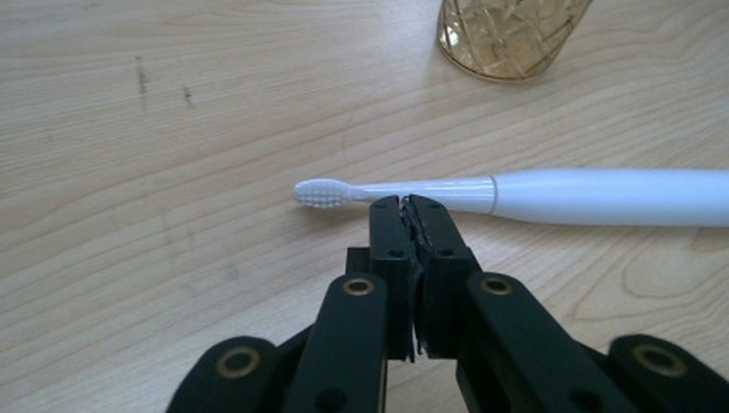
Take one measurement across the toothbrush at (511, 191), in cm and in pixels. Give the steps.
Physical size ≈ 1.8 cm
Opposite edges: (511, 172), (511, 217)
Size in the image = 217 - 172 = 45 px
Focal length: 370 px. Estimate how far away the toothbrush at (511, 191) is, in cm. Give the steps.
Depth = focal length · physical size / size in the image = 370 · 1.8 / 45 = 14.8 cm
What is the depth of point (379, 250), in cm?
7.8
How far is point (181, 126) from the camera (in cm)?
17.7
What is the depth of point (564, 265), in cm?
15.4
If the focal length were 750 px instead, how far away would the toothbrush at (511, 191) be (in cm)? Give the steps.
Depth = focal length · physical size / size in the image = 750 · 1.8 / 45 = 30.0 cm
